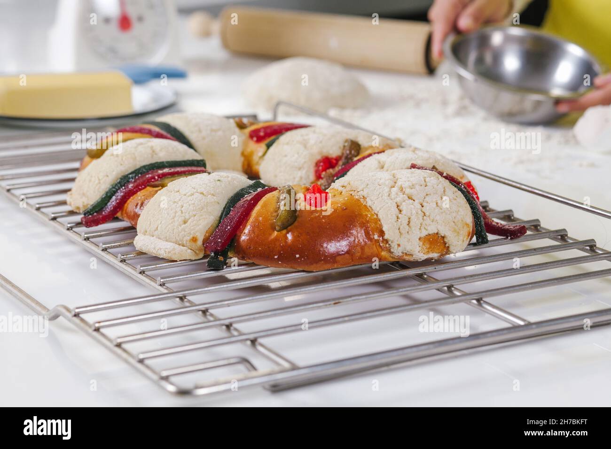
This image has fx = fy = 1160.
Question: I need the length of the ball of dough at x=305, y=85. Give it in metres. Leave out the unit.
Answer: 0.13

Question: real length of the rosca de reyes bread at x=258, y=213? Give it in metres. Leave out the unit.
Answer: 0.31

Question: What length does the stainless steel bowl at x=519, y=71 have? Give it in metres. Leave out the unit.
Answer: 0.15

